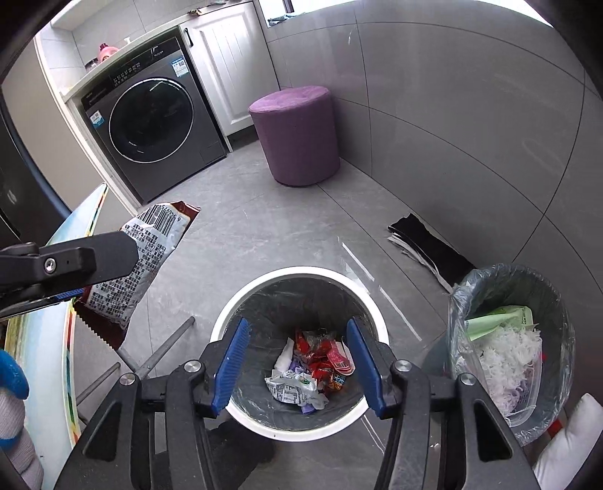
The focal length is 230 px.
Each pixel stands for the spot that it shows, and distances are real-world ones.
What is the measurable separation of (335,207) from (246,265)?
14.27 inches

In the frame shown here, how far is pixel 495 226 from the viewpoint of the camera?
404mm

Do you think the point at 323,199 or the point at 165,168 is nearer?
the point at 323,199

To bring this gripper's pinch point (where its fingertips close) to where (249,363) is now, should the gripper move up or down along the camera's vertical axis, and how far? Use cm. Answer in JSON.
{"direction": "down", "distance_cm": 13.7}

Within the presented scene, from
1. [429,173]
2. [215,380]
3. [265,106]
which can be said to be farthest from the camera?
[265,106]

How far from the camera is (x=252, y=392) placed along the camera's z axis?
323 millimetres

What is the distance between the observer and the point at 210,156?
1.174 meters

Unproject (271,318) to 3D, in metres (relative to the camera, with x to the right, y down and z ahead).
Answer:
(-0.047, 0.101, 0.409)

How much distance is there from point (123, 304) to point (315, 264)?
581mm

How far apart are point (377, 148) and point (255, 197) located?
51.6 centimetres

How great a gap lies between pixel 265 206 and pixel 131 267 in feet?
2.720

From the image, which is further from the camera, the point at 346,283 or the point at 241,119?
the point at 241,119

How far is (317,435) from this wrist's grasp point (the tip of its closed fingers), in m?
0.187

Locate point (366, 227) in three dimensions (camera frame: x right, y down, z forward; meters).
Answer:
(0.218, -0.112, 0.712)

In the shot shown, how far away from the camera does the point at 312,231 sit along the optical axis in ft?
2.456

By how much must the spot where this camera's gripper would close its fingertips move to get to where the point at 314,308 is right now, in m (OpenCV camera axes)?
(0.030, 0.047, 0.283)

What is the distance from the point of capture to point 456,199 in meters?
0.498

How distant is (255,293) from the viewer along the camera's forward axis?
35.7 centimetres

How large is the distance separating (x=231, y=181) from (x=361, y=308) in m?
0.954

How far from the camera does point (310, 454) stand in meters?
0.388

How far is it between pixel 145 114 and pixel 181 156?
13.26 inches

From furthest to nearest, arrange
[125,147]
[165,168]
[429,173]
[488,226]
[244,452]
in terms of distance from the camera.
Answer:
1. [165,168]
2. [125,147]
3. [429,173]
4. [488,226]
5. [244,452]

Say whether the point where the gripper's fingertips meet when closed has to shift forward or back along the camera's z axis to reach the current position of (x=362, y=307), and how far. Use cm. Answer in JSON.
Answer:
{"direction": "forward", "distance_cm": 17.7}

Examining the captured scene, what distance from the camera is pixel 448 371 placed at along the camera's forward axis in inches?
8.40

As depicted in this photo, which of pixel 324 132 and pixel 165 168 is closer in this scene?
pixel 324 132

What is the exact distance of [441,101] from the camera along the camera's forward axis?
1.165ft

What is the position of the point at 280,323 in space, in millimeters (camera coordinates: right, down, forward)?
(-33, 117, 432)
